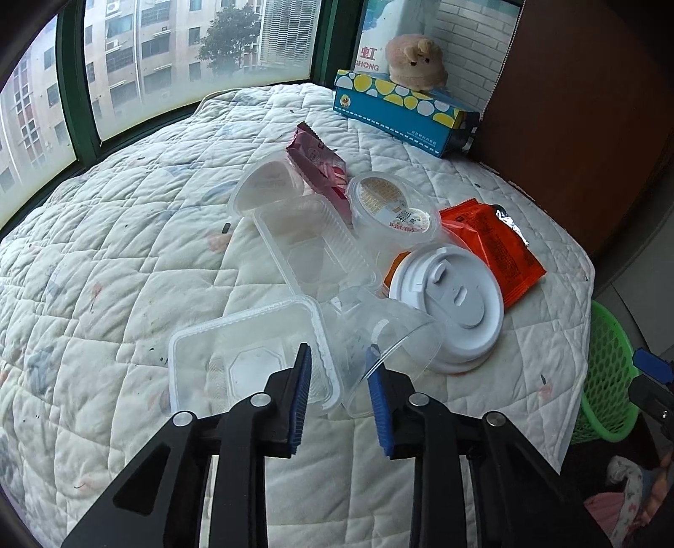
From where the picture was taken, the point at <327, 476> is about 11.4 cm away.
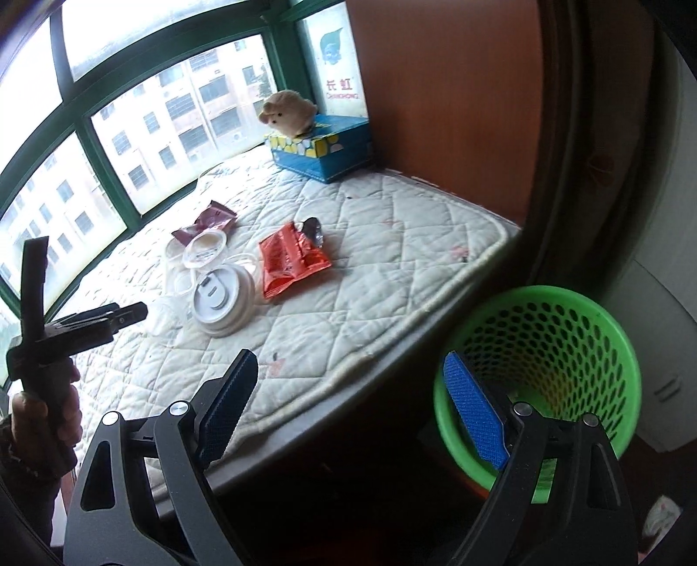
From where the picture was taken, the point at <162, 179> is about 61.8 cm away.
